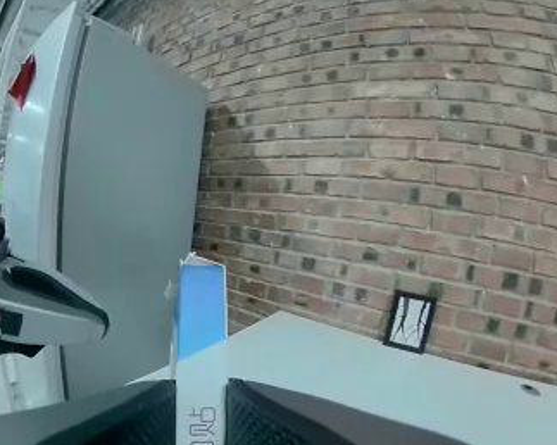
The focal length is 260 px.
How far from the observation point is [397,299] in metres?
0.697

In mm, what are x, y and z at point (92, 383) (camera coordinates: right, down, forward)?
(-531, 480, 550)

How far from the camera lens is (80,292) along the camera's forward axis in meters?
0.175

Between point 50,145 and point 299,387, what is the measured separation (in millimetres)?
727

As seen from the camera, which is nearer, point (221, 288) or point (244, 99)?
point (221, 288)

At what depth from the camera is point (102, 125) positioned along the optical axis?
551 millimetres

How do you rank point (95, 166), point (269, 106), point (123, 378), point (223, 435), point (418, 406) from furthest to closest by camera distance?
point (269, 106)
point (123, 378)
point (95, 166)
point (418, 406)
point (223, 435)

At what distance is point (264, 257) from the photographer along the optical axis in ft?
2.897

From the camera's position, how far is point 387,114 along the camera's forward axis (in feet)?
2.463

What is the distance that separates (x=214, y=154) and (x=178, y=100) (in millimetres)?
254

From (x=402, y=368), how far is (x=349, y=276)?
0.288 m

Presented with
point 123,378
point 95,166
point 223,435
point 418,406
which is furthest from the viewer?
point 123,378

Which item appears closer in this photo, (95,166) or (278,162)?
(95,166)

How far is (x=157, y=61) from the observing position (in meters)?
0.694

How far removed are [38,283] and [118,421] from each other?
0.189 metres

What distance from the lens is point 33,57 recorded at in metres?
0.499

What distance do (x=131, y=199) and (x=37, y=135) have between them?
0.305 metres

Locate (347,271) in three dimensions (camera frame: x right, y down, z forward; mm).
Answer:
(205, 140, 776)

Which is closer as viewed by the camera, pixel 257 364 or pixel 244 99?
pixel 257 364

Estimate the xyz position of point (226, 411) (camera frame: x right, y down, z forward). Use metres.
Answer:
(-0.019, 0.084, 0.098)

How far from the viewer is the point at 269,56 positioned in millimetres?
907

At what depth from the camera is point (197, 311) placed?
112mm

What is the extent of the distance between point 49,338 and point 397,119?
0.873 metres
